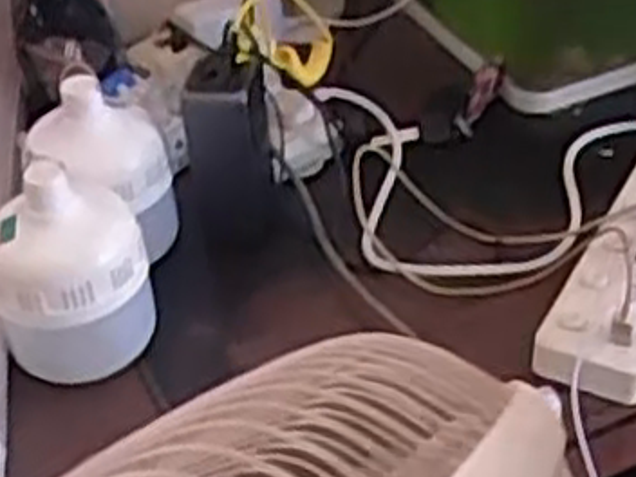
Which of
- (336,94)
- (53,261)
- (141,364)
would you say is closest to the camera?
(53,261)

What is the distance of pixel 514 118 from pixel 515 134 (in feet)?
0.04

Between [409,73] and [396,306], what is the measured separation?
384mm

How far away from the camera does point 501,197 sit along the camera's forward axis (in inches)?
40.26

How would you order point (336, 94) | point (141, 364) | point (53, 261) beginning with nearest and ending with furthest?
point (53, 261)
point (141, 364)
point (336, 94)

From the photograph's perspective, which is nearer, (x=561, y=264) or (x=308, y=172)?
(x=561, y=264)

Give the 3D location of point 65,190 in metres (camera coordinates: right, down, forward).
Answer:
(-0.153, -0.029, 0.763)

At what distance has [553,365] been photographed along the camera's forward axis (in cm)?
77.7

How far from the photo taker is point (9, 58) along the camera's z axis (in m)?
0.99

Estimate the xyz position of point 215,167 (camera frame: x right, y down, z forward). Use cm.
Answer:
(-7.6, -5.3, 94.2)

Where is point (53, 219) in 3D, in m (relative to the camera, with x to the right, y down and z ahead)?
(-0.159, -0.011, 0.755)

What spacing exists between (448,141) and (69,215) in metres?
0.36

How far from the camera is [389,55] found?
114.7cm

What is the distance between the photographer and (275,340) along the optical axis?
0.81 metres

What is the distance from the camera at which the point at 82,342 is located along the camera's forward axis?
2.589 ft

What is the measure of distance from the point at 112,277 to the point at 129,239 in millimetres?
35

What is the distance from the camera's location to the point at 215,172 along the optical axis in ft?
3.09

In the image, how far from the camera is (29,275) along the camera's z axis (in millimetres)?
753

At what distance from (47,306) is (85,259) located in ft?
0.13

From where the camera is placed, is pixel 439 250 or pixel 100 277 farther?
pixel 439 250

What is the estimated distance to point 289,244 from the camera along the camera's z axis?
3.043 ft

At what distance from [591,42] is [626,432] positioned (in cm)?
35.9

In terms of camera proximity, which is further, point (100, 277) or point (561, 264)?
point (561, 264)
